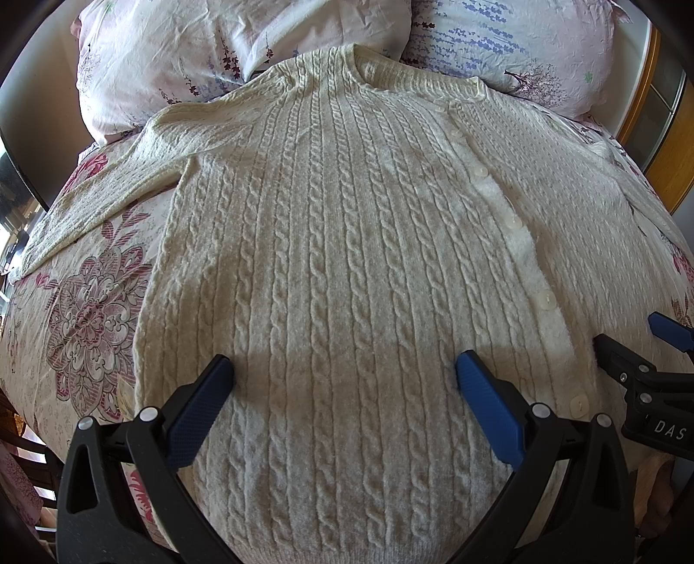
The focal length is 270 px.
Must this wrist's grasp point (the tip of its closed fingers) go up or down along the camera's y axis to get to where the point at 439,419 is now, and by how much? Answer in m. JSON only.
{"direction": "down", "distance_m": 0.018}

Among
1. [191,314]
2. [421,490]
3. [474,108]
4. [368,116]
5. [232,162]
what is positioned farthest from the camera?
[474,108]

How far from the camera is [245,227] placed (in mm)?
133

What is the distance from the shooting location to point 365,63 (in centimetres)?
23.6

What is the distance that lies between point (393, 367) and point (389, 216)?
7.8 centimetres

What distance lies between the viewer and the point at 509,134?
205 mm

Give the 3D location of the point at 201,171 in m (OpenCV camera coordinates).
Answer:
(-0.102, -0.079, 0.156)

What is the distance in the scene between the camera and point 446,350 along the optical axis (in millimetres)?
103

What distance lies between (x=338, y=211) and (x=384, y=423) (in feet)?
0.345

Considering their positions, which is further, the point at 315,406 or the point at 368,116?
the point at 368,116

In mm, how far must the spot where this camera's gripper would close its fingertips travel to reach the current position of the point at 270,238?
69

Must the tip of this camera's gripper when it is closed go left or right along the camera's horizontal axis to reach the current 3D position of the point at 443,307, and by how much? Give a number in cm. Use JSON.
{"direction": "right", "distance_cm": 4.3}

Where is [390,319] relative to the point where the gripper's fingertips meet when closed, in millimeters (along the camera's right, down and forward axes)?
(19, -19, -20)

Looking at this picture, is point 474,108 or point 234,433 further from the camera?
point 474,108

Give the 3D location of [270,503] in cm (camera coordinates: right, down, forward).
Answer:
(-2.8, 8.3, 7.1)

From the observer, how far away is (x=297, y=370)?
0.330ft

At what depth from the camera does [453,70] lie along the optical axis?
260 mm

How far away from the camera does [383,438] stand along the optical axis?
8.6 cm

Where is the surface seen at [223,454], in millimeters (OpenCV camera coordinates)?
(-49, 68, 82)

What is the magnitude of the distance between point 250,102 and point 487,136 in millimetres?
252

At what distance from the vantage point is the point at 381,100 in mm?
233

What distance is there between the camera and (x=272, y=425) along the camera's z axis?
3.51 inches

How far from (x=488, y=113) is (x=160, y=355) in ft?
1.190

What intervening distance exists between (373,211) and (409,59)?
318 mm

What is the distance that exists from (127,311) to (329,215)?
134 mm

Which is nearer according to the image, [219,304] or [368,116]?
[219,304]

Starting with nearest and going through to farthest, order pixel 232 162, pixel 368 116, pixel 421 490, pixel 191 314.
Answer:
pixel 421 490
pixel 191 314
pixel 232 162
pixel 368 116
